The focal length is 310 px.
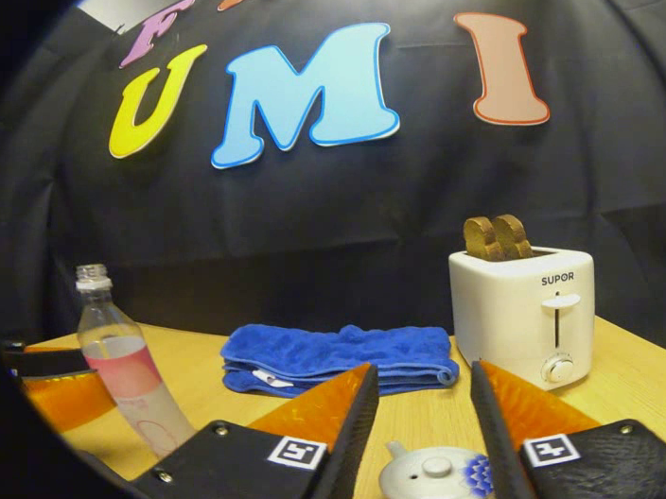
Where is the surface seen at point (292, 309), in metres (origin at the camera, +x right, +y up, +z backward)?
(-0.071, -0.113, -0.521)

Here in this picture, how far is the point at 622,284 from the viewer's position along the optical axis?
36.4cm

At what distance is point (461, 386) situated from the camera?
0.288 metres

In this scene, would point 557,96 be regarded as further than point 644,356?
Yes

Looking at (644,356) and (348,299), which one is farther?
(348,299)

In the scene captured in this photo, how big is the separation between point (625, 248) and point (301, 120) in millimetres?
617

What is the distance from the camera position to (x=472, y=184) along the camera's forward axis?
1.464 ft

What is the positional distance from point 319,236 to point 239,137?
25.3 cm

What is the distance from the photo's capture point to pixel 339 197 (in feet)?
1.569

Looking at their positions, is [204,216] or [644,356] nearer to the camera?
[644,356]

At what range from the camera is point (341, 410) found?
101mm

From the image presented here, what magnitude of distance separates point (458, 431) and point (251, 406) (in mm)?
224

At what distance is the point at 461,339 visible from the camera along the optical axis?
0.364m

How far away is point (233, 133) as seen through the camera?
513mm

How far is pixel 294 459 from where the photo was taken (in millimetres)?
65

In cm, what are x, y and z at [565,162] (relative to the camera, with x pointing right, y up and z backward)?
(39.0, 18.3, -41.1)

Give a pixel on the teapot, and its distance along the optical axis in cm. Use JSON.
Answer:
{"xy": [435, 493], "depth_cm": 9.1}

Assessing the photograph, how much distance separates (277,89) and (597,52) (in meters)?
0.658
